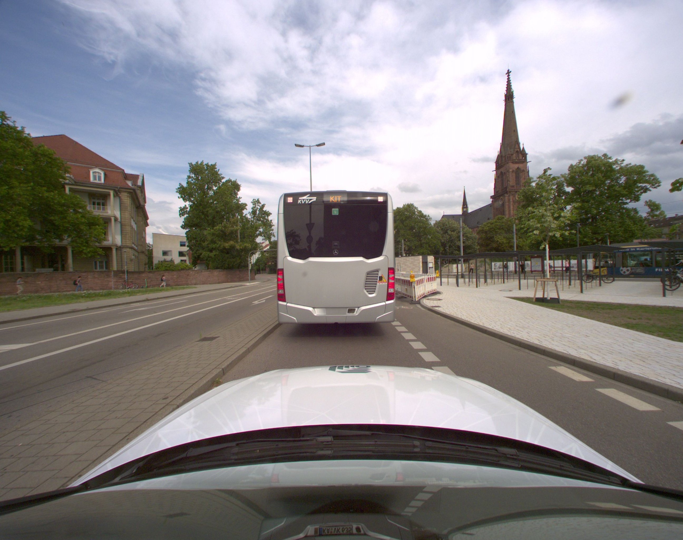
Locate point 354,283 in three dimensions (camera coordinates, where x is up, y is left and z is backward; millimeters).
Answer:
(-307, -178, -5277)

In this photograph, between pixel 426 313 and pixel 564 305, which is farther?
pixel 564 305

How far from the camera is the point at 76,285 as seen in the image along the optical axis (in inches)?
1050

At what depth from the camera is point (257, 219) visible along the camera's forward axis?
49101mm

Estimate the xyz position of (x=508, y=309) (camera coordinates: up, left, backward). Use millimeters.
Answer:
(-1403, -5636, -8896)

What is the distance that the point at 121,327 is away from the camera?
8.24 m

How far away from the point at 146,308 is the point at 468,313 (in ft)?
50.5

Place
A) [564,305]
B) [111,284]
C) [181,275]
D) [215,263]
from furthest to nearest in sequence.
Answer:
[215,263] > [181,275] > [111,284] > [564,305]

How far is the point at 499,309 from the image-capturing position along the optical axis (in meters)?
8.76

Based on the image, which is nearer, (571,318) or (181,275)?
(571,318)

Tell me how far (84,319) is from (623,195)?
7291cm

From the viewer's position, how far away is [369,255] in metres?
5.37

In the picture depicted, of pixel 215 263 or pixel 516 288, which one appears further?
pixel 215 263

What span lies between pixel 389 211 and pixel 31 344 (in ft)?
31.4

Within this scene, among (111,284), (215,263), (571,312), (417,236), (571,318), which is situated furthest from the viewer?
(417,236)

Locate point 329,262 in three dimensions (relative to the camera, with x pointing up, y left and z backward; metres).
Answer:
(0.13, 0.34, -5.27)

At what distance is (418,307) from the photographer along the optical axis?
1006cm

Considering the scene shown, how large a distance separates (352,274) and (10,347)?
8.74m

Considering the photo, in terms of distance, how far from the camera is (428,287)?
13663 millimetres

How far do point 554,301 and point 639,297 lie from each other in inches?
172

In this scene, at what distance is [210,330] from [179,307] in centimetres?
827

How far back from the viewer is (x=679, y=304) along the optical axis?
9.91 meters

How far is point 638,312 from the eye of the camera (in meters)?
9.17
